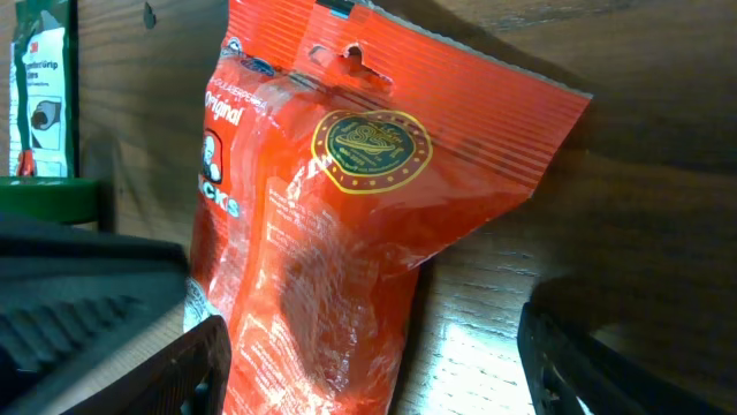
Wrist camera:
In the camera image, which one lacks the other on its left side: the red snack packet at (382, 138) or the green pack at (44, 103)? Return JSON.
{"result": "the green pack"}
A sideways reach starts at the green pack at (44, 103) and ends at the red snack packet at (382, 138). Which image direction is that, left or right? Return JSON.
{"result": "right"}
